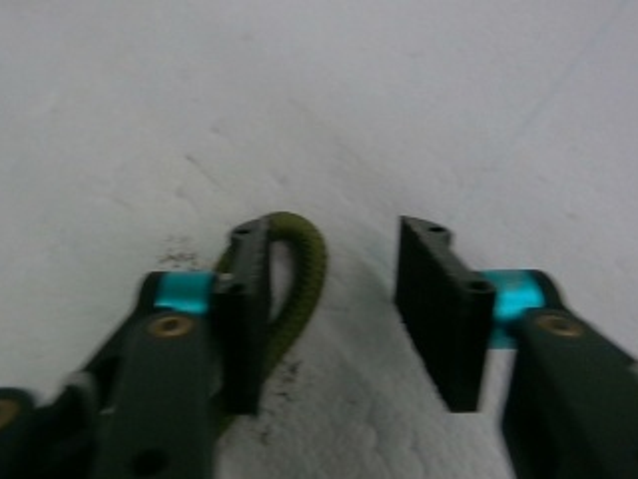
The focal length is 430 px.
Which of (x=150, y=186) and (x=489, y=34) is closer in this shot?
(x=150, y=186)

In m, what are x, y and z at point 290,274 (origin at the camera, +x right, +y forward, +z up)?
(-0.007, 0.108, -0.009)

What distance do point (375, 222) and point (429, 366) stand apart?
1.71 inches

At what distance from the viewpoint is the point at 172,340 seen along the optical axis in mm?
59

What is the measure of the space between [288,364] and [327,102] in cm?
7.1

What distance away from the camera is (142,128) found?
0.116 meters

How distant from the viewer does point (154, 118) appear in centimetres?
11.7

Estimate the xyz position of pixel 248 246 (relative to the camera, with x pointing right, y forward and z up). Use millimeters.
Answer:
(-13, 81, -1)

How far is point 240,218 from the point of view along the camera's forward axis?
0.110 metres

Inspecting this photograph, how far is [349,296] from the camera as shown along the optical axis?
4.20 inches

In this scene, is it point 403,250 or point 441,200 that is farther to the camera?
point 441,200

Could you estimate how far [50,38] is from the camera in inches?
4.81

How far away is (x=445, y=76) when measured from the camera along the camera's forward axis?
12.7 centimetres

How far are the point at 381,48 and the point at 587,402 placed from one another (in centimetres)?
10.7

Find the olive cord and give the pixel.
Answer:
(298, 270)

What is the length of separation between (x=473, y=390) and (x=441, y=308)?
14 mm

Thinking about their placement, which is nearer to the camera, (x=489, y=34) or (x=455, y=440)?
(x=455, y=440)

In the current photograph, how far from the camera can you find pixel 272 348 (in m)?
0.100
